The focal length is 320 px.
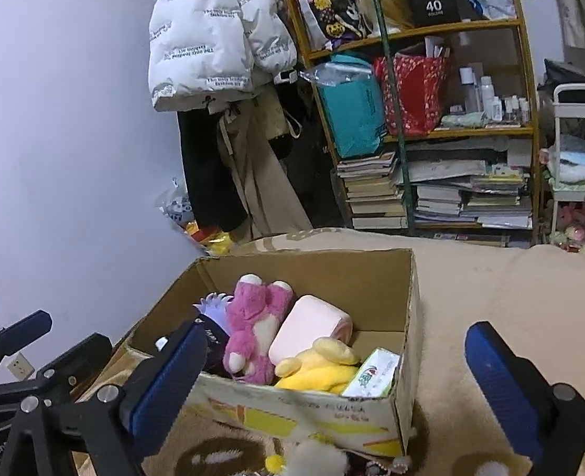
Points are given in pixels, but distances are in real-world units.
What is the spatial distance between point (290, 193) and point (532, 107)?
2.828 ft

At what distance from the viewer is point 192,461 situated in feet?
0.864

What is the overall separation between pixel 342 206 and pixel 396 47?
0.610 m

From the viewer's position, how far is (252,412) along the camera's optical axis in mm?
230

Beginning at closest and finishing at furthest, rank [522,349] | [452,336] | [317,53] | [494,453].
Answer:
[494,453]
[522,349]
[452,336]
[317,53]

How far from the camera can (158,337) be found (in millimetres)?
305

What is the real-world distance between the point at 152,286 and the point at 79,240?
370 millimetres

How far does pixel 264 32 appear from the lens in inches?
32.38

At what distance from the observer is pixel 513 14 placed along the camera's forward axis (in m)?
0.562

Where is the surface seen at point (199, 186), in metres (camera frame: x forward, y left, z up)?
(1.091, 0.326, 0.178)

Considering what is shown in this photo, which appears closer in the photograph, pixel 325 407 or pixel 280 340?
pixel 325 407

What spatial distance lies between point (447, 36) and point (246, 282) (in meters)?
1.012

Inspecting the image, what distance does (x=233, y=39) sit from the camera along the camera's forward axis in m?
0.749

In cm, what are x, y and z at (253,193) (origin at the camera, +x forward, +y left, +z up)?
(118.9, 14.6, 16.4)

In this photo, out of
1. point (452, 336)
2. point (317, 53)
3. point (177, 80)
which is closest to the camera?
point (452, 336)

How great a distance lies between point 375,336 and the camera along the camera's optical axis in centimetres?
32.8

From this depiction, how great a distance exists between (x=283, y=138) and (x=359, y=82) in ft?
1.250

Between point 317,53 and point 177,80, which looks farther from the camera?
point 317,53

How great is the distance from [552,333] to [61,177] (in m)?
1.323

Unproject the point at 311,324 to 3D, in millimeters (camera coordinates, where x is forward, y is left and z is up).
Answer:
(295, -16, -80)

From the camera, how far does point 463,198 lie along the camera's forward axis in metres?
0.977

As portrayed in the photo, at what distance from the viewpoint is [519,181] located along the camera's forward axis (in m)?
0.826

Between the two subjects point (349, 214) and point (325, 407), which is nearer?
point (325, 407)
